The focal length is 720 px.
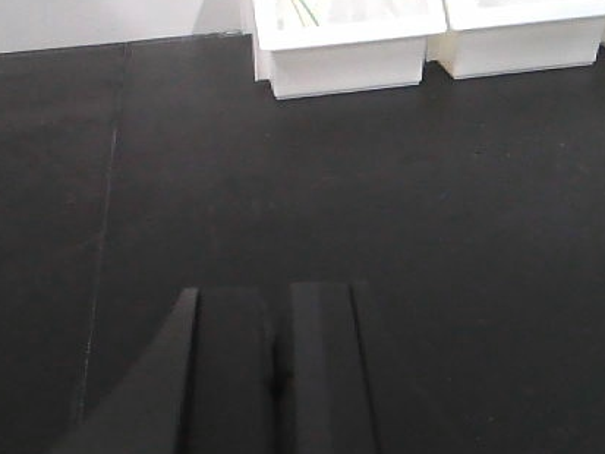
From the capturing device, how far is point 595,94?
0.60m

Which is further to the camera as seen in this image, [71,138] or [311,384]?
[71,138]

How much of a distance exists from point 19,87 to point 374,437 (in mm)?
676

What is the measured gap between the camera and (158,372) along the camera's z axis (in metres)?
0.09

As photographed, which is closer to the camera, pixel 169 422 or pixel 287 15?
pixel 169 422

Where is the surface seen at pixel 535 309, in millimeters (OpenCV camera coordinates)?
(119, 42, 383)

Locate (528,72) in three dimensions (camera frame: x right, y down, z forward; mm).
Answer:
(202, -139, 646)

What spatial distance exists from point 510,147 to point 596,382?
230mm

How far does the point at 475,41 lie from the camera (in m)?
0.61

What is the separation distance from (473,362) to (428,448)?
0.936 feet

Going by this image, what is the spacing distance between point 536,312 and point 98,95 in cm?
44.0

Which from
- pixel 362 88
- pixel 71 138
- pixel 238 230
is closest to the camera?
pixel 238 230

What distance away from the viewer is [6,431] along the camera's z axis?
327 mm

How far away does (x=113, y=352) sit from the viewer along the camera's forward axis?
0.37m

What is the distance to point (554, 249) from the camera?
1.396 ft

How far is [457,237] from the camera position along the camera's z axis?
43.8 centimetres

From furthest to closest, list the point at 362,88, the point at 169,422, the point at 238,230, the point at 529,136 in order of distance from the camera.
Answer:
the point at 362,88 > the point at 529,136 > the point at 238,230 > the point at 169,422

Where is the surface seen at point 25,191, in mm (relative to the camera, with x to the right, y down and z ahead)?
(-198, -26, 510)

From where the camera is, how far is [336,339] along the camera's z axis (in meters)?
0.10

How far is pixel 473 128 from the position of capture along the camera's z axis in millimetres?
557

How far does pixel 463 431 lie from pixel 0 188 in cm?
36.5

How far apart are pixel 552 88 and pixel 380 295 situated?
1.028 ft

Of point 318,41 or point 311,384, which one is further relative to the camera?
point 318,41
